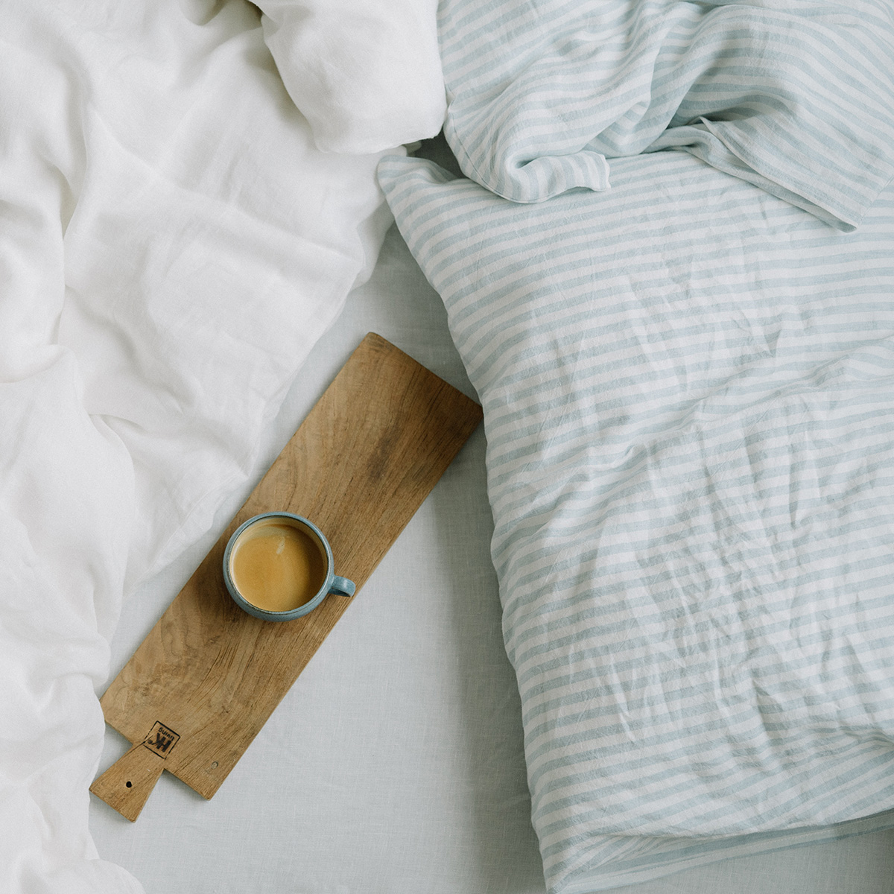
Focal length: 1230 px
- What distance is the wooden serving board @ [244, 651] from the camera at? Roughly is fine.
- 105cm
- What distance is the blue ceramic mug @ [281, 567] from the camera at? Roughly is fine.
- 104cm
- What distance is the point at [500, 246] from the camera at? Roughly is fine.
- 104cm
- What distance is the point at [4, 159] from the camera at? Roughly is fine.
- 101cm
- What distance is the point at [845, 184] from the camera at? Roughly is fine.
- 105cm
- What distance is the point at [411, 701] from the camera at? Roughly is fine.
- 107cm
